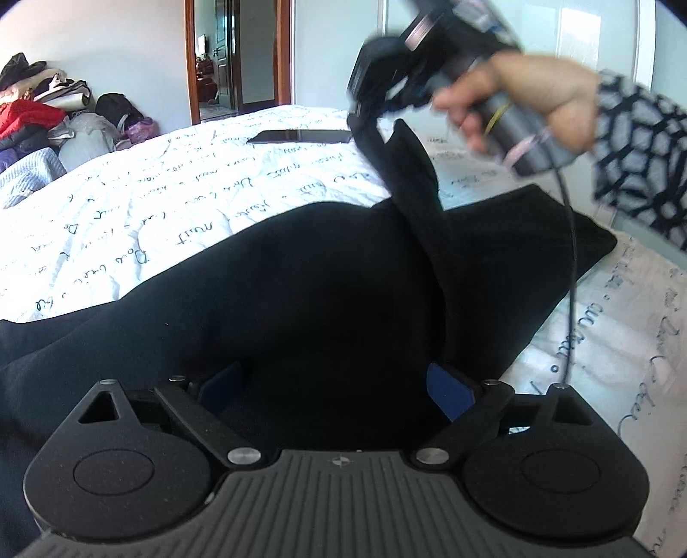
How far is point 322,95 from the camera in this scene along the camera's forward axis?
1.153 m

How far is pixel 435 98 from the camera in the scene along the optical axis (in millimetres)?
200

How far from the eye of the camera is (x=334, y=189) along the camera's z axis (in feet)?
0.939

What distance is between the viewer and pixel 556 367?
14.2 cm

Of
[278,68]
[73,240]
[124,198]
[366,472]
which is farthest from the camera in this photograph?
[278,68]

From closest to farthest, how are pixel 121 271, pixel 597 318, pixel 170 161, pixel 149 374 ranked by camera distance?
pixel 149 374
pixel 597 318
pixel 121 271
pixel 170 161

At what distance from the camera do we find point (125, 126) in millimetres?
1542

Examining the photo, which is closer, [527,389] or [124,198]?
[527,389]

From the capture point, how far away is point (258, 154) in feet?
1.211

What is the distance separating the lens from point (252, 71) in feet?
10.148

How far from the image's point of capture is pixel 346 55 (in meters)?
0.913

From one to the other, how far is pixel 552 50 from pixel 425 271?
619 mm

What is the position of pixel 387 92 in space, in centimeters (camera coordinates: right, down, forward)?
(4.2, -17.1, 24.5)

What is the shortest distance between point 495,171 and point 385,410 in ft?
1.095

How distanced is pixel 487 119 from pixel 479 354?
0.525ft

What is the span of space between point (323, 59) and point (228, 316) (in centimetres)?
128.9

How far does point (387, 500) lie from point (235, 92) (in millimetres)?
4177

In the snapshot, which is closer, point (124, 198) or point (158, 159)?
point (124, 198)

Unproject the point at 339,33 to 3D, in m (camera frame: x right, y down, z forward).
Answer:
(-0.001, -0.907, 0.887)

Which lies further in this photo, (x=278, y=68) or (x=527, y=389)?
(x=278, y=68)

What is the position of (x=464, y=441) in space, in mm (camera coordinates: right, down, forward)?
(30, 37, 66)

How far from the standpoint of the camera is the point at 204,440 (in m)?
0.064

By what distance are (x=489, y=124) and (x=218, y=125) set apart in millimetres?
516
